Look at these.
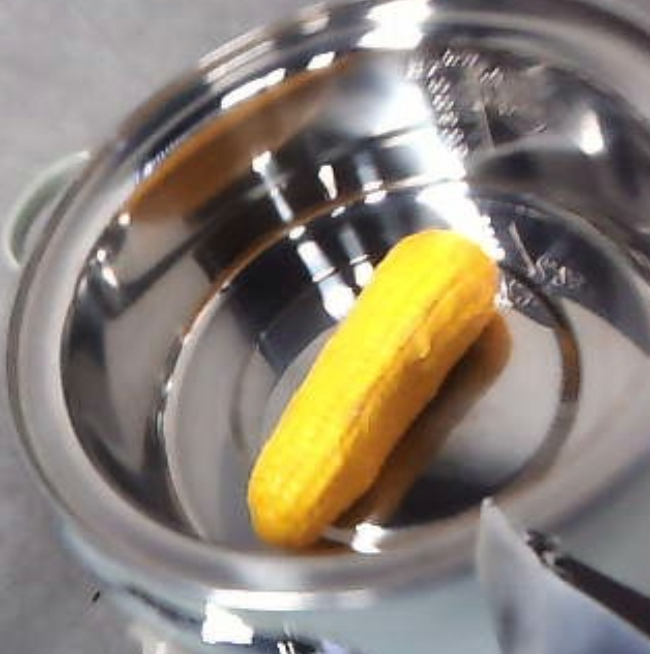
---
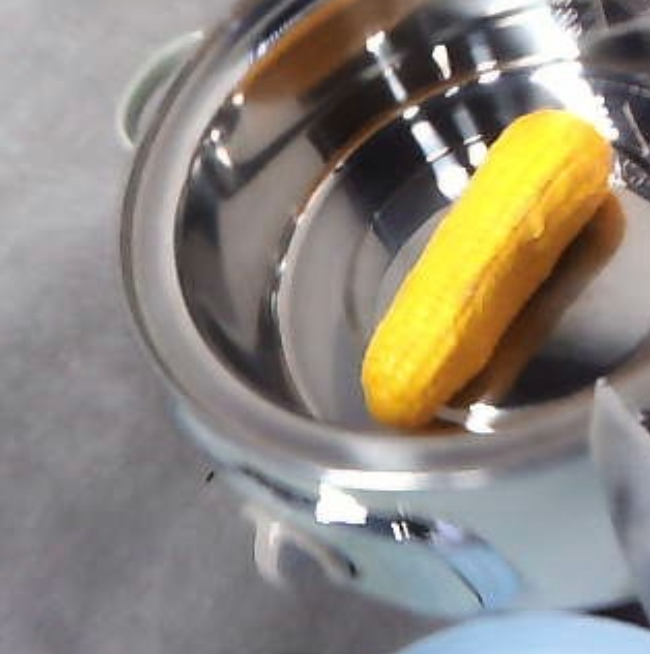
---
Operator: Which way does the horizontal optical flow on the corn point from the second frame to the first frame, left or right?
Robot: left
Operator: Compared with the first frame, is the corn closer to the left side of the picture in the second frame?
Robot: no
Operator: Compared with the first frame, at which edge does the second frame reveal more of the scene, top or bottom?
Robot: bottom
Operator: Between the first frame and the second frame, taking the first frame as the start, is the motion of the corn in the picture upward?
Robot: yes
